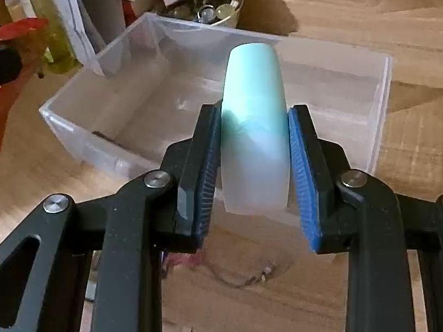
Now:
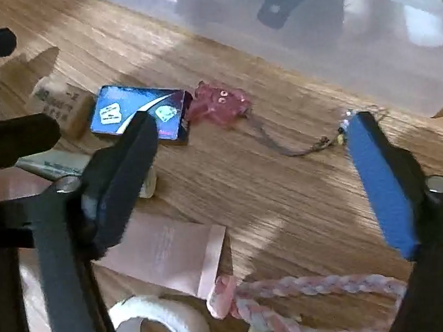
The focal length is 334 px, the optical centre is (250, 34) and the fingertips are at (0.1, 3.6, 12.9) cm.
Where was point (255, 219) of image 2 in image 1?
[211, 324]
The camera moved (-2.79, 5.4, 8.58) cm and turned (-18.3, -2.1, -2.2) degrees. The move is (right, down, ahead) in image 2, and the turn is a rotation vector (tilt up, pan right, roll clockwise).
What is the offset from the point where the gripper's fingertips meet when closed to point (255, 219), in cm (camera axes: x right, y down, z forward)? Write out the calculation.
Same point in image 1: (211, 324)
Lens distortion: too large to triangulate
Depth ≈ 12.4 cm
Right of the camera ≈ 0.2 cm
Down from the camera ≈ 7.7 cm
Offset = (right, down, depth) - fingertips = (0.2, 7.7, 12.4) - (0.1, 3.6, 12.9) = (0.1, 4.1, -0.5) cm
Between the fingers? no
